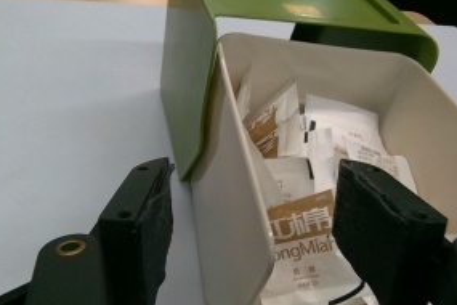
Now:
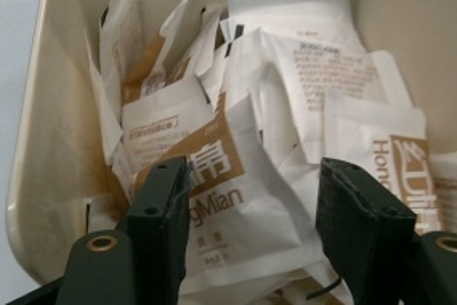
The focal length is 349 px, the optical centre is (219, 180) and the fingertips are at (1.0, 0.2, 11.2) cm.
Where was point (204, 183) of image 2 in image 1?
[309, 232]
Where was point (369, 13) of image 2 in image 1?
[390, 127]
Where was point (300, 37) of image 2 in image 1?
[351, 137]
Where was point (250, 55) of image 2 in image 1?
[324, 146]
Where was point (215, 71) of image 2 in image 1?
[301, 153]
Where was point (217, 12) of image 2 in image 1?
[297, 107]
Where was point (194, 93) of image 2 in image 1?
[299, 169]
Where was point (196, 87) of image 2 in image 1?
[302, 165]
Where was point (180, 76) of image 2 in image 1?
[272, 151]
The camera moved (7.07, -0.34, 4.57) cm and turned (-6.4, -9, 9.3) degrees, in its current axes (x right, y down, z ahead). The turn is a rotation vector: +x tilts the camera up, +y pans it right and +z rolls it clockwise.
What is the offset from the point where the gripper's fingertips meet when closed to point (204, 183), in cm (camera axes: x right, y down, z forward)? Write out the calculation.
Same point in image 1: (309, 232)
Lens distortion: small
With the camera's turn undone = (309, 232) rotated by (6.4, 9, -9.3) degrees = (374, 174)
Parallax in x = 374 - 204 = 170 px
Pixels from centre = 374 - 219 = 155 px
Depth = (focal length * move right - pixels from centre * move ahead) / parallax = (349 * 7.07 - 155 * 4.57) / 170 = (2467.43 - 708.35) / 170 = 1759.08 / 170 = 10.3 cm
Right of the camera = (x - centre x) * depth / focal length = (204 - 219) * 10.3 / 349 = -0.4 cm
Down from the camera = (y - centre y) * depth / focal length = (183 - 180) * 10.3 / 349 = 0.1 cm
From the fingertips = (right, down, depth) - fingertips = (-0.4, 0.1, 10.3) - (1.0, 0.2, 11.2) = (-1.4, -0.1, -0.9) cm
Would the fingertips close on that exact spot? yes
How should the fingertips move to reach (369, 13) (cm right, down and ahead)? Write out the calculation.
Same point in image 1: (390, 127)
Lens distortion: small
With the camera's turn undone = (390, 127) rotated by (6.4, 9, -9.3) degrees = (455, 44)
Parallax in x = 455 - 369 = 86 px
Pixels from centre = 455 - 219 = 236 px
Depth = (focal length * move right - pixels from centre * move ahead) / parallax = (349 * 7.07 - 236 * 4.57) / 86 = (2467.43 - 1078.52) / 86 = 1388.91 / 86 = 16.2 cm
Right of the camera = (x - centre x) * depth / focal length = (369 - 219) * 16.2 / 349 = 7.0 cm
Down from the camera = (y - centre y) * depth / focal length = (13 - 180) * 16.2 / 349 = -7.8 cm
From the fingertips = (right, down, depth) - fingertips = (7.0, -7.8, 16.2) - (1.0, 0.2, 11.2) = (6.0, -8.0, 5.0) cm
Would the fingertips close on that exact spot? no
